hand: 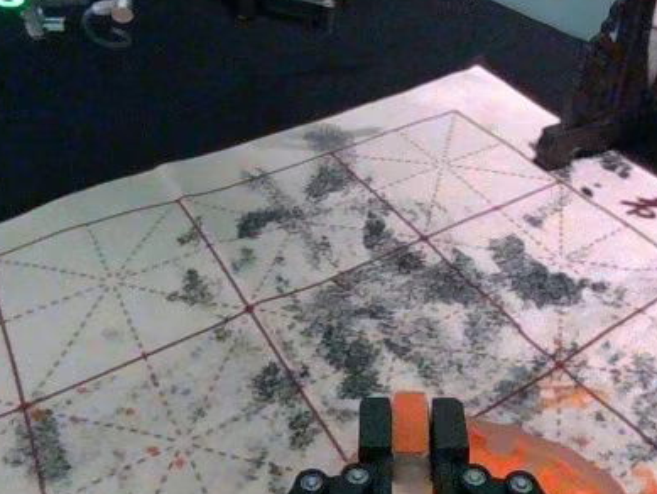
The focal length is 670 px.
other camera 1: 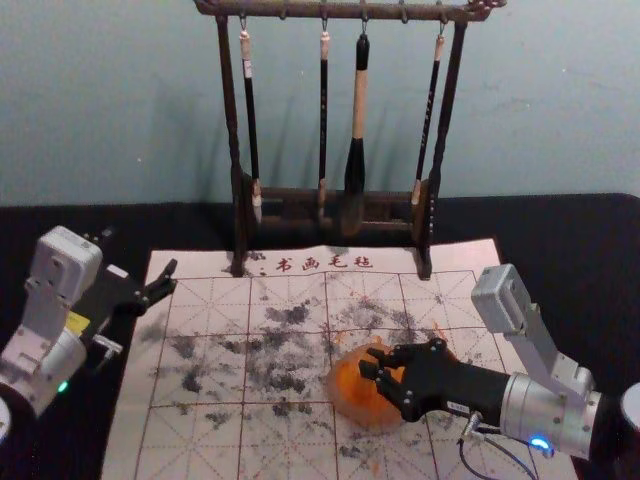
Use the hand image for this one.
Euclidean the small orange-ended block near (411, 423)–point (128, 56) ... 0.452m.
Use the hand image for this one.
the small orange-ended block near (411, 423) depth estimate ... 0.157m.
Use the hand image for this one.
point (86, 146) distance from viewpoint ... 0.429m.
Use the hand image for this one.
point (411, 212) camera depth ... 0.365m.
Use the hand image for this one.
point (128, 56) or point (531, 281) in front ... Point (531, 281).
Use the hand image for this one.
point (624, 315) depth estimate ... 0.295m.
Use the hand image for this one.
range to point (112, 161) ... 0.417m.
